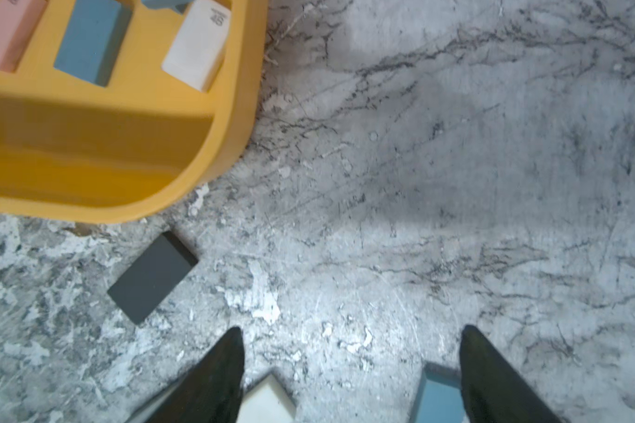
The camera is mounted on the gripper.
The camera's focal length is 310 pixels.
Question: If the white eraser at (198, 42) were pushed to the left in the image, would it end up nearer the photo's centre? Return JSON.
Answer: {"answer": "no"}

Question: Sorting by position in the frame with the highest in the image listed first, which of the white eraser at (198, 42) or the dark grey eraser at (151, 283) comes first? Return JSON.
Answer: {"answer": "the white eraser"}

